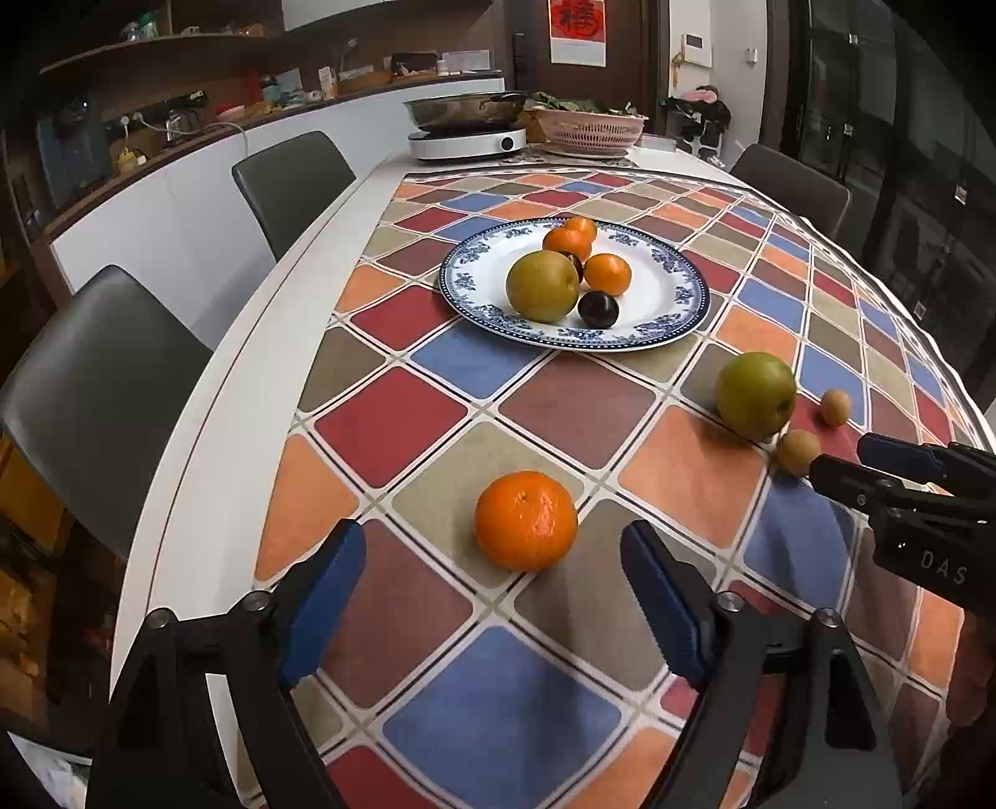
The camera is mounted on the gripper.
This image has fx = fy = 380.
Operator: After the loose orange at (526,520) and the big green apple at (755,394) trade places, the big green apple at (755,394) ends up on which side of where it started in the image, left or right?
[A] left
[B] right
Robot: A
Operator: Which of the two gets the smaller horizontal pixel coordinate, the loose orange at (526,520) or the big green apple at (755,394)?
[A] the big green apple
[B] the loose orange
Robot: B
